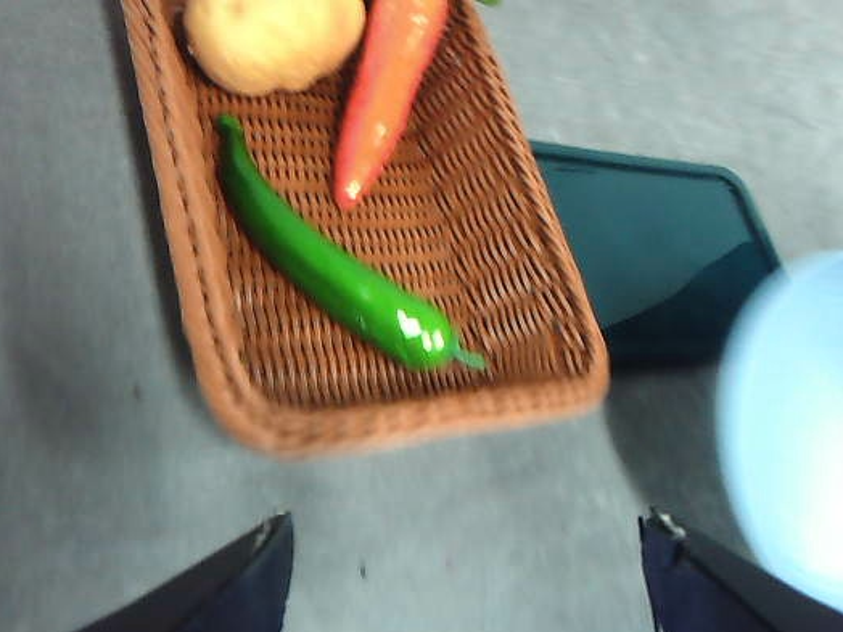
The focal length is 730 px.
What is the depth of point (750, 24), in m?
0.72
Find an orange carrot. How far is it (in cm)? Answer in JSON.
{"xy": [386, 84], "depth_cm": 37.7}
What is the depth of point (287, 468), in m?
0.33
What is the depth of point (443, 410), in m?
0.30
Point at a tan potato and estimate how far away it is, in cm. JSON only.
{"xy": [269, 36], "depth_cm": 34.3}
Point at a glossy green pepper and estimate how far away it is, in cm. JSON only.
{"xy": [332, 267], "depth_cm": 33.6}
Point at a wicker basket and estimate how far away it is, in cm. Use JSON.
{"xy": [547, 307], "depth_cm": 37.0}
